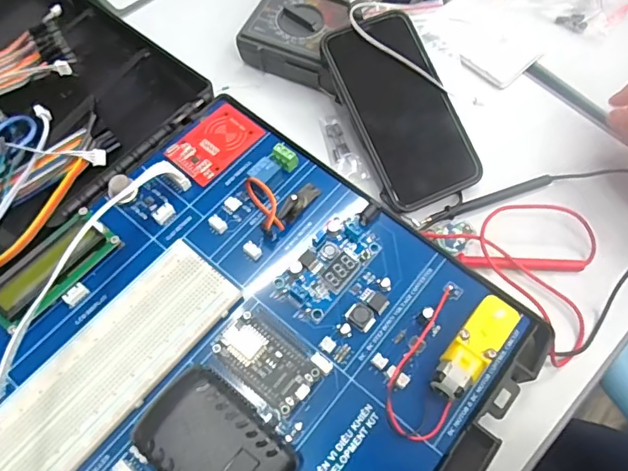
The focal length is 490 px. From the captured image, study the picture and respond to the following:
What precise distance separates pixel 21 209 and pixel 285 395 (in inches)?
9.17

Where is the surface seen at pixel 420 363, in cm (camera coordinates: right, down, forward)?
(6.4, 7.6, 28.9)

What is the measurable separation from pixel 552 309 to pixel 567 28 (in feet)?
0.91

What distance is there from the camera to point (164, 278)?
301 mm

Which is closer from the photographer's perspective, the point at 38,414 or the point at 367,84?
the point at 38,414

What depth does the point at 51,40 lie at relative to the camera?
1.290 ft

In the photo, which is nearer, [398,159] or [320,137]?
[398,159]

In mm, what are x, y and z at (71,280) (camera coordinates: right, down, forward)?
(-148, 28, 303)

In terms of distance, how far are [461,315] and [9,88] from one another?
1.213 ft

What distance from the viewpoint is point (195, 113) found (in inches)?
14.25

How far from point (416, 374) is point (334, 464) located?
2.71 inches

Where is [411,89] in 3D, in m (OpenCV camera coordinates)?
(0.075, -0.111, 0.371)

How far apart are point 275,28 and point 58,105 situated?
0.18m

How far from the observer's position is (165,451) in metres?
0.24

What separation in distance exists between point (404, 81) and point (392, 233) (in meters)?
0.13

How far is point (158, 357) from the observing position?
0.28 meters

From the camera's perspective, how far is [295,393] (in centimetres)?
26.7

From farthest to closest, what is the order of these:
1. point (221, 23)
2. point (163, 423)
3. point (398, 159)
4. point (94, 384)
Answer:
point (221, 23)
point (398, 159)
point (94, 384)
point (163, 423)

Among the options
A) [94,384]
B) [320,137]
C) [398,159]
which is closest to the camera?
[94,384]

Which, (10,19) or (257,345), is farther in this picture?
(10,19)

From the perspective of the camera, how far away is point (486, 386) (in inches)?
11.14

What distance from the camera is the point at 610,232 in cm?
36.0

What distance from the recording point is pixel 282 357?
0.28m
